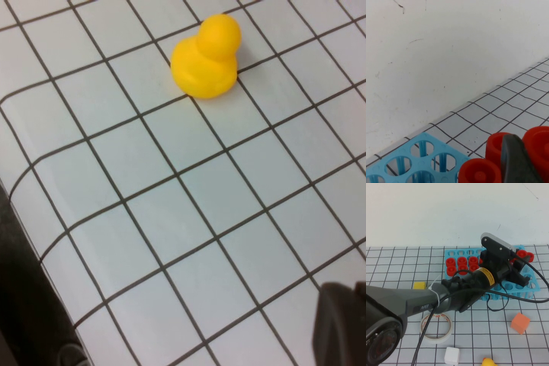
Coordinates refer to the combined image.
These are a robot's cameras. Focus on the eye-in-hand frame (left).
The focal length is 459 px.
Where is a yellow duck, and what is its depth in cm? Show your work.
Position in the image: (206, 58)
Endpoints: (200, 98), (209, 17)
Span in the image = sqrt((209 - 200)^2 + (98 - 17)^2) = 81 px
True span: about 5.1 cm
Depth = focal length * true span / span in the image = 459 * 5.1 / 81 = 28.9 cm
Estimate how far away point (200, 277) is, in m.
0.270
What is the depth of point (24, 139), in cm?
29.7
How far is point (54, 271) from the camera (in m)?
0.276
